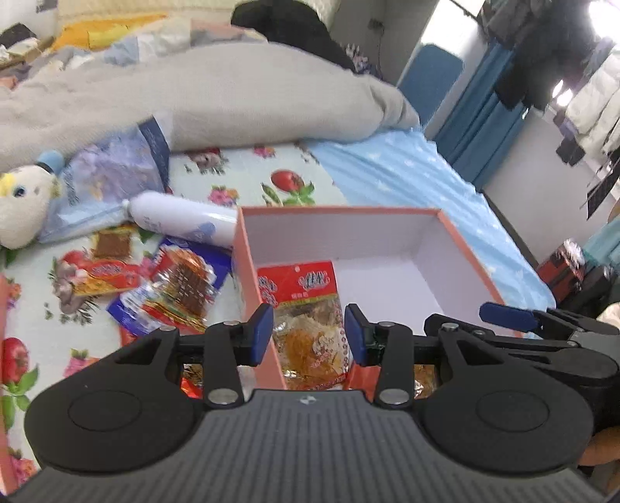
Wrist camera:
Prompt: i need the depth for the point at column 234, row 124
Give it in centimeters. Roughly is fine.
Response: Roughly 55 centimeters.

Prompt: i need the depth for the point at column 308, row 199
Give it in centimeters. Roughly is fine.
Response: Roughly 55 centimeters.

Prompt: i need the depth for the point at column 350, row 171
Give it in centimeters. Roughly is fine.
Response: Roughly 65 centimeters.

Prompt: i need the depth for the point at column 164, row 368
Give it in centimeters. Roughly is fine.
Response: Roughly 7 centimeters.

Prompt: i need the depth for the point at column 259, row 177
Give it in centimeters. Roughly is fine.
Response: Roughly 55 centimeters.

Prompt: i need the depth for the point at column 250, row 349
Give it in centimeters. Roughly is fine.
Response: Roughly 10 centimeters.

